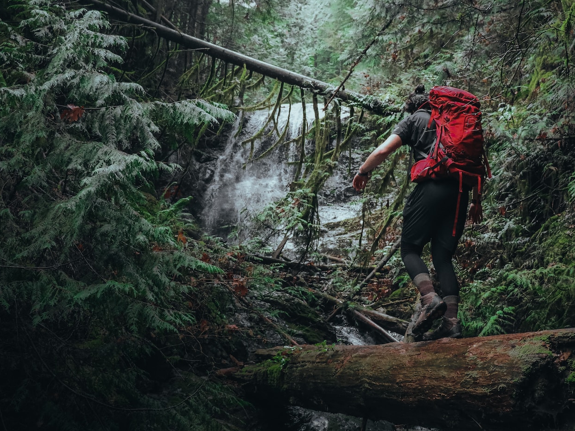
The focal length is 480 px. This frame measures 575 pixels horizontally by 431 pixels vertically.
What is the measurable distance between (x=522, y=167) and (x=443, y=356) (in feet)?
15.7

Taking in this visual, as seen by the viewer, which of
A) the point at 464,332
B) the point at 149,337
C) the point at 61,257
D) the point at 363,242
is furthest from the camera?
the point at 363,242

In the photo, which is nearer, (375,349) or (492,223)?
(375,349)

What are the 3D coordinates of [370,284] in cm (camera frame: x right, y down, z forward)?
(162, 134, 924)

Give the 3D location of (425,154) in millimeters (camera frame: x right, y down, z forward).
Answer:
(1272, -558, 4342)

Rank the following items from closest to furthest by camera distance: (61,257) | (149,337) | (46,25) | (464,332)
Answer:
1. (61,257)
2. (46,25)
3. (149,337)
4. (464,332)

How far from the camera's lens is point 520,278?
5.94 meters

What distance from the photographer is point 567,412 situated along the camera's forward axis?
288cm

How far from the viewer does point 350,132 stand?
7907mm

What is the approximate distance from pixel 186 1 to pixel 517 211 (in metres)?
13.4

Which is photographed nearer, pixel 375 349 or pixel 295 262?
pixel 375 349

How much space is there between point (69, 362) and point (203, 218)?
34.9 feet

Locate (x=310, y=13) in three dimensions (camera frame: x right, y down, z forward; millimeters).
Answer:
(1734, -14547, 34579)

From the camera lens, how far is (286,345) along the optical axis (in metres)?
6.73

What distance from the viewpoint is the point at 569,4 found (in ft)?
18.0

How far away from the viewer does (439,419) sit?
358 centimetres

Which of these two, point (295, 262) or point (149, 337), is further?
point (295, 262)

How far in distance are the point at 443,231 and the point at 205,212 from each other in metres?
11.4

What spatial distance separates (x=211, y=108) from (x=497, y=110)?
5.23m

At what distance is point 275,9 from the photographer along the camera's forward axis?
17132mm

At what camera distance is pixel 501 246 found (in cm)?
719

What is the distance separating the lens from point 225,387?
5.08m

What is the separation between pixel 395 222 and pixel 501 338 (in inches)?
235
